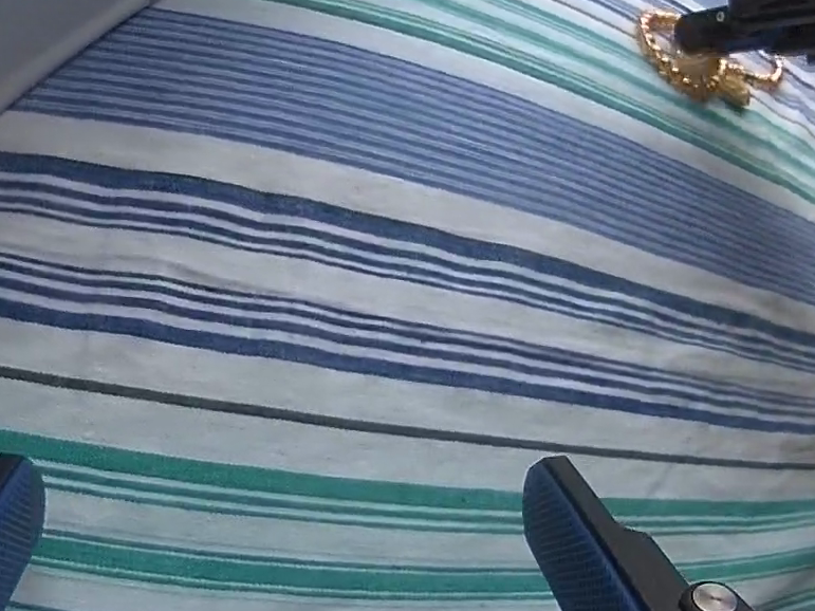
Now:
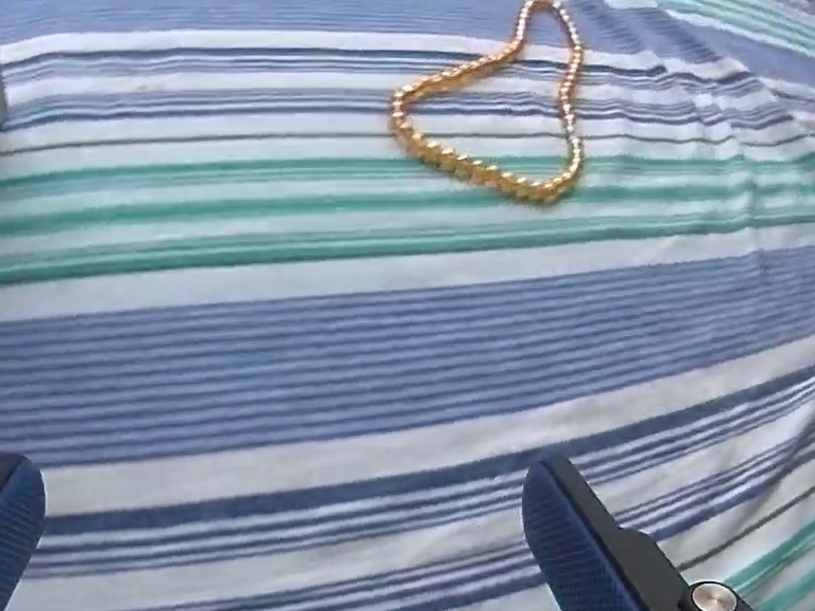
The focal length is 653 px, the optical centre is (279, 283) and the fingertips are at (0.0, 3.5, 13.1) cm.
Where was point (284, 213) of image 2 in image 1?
[570, 57]
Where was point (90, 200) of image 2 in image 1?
out of view
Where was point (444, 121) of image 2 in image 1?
[676, 48]
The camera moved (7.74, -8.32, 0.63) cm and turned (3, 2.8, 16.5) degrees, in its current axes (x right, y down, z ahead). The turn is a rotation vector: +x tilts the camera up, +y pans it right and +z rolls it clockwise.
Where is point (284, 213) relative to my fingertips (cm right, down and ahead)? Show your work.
Same point in image 1: (570, 57)
Lens distortion: too large to triangulate
Depth by eye ~ 24.3 cm
Right of the camera = (x - centre x) * depth / focal length = (284 - 279) * 24.3 / 653 = 0.2 cm
Down from the camera = (y - centre y) * depth / focal length = (213 - 283) * 24.3 / 653 = -2.6 cm
Offset = (right, down, depth) - fingertips = (0.2, -2.6, 24.3) - (0.0, 3.5, 13.1) = (0.2, -6.1, 11.2) cm
If I closed now, would that point be between the fingertips? no
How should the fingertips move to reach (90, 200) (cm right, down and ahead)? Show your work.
Same point in image 1: out of view, so can't triangulate
Depth by eye ~ 23.5 cm
Right of the camera ~ -7.1 cm
Down from the camera ~ -3.1 cm
Offset = (right, down, depth) - fingertips = (-7.1, -3.1, 23.5) - (0.0, 3.5, 13.1) = (-7.1, -6.6, 10.4) cm
If I closed now, would that point be between the fingertips? no
